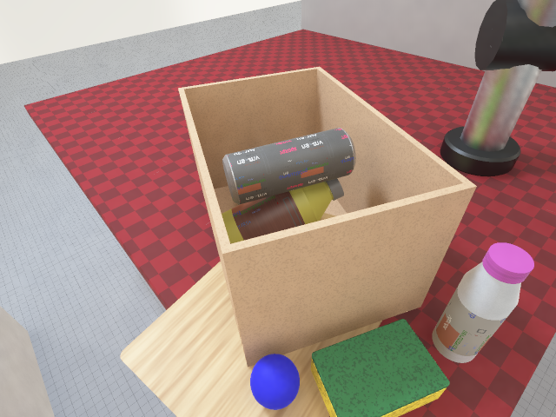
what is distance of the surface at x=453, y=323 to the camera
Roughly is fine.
Around 12 in.

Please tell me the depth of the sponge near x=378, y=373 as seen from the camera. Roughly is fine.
Roughly 11 in.

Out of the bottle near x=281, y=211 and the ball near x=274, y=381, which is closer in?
Pretty sure it's the ball.

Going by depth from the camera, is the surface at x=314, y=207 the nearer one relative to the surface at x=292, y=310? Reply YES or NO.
NO

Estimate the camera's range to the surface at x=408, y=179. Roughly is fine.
Depth: 13 in.

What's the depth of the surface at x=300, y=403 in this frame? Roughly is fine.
Around 12 in.

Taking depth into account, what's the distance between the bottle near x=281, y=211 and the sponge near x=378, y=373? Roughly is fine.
My estimate is 7 in.

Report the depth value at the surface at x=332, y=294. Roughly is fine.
I'd estimate 11 in.

